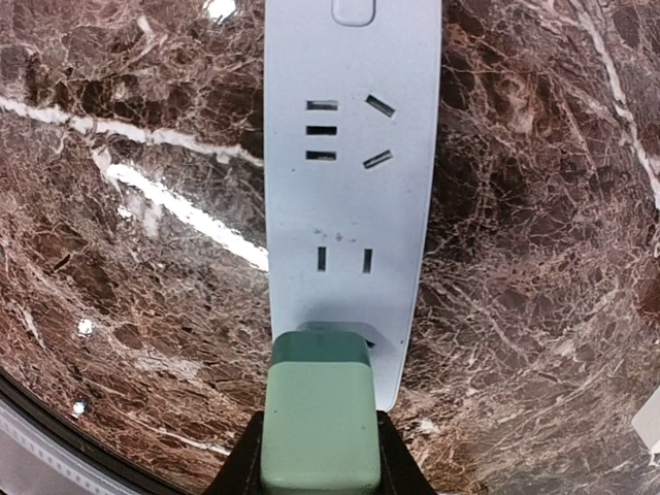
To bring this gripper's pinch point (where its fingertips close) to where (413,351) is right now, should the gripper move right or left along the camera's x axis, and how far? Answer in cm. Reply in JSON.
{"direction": "right", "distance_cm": 3.9}

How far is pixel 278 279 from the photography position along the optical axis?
103 millimetres

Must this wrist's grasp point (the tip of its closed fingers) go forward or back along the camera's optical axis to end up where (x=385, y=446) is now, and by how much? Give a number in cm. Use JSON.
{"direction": "back", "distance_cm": 1.7}

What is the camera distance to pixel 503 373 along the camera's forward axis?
14.6 centimetres

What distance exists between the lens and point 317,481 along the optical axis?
6.0 centimetres

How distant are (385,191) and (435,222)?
0.039 m

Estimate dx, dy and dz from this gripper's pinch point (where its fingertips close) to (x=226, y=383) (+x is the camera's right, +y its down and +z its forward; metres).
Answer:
(-0.045, 0.013, 0.064)

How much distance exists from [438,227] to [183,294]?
0.342 feet

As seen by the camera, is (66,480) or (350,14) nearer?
(350,14)

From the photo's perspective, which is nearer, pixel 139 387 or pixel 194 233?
pixel 194 233

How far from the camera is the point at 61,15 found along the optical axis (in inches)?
3.72

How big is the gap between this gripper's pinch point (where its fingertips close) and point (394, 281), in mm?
48

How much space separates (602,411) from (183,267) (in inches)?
10.00

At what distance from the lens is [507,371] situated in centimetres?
14.5

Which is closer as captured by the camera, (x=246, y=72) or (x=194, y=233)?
(x=246, y=72)

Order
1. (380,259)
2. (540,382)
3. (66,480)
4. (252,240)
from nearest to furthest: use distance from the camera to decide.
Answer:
(380,259) < (252,240) < (540,382) < (66,480)

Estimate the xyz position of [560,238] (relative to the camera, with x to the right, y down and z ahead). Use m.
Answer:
(0.095, -0.004, 0.118)

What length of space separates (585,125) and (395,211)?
87 mm

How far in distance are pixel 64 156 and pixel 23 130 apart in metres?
0.030

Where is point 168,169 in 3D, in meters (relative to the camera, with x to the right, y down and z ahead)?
(-0.055, -0.029, 0.119)

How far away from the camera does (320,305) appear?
0.106 m

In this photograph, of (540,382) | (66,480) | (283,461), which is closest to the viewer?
(283,461)

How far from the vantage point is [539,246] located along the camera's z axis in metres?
0.120

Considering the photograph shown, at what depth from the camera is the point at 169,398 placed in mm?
167

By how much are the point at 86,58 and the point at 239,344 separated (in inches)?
5.34

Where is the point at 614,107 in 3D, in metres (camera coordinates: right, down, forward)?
(0.113, -0.054, 0.096)

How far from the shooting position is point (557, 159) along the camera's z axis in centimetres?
10.7
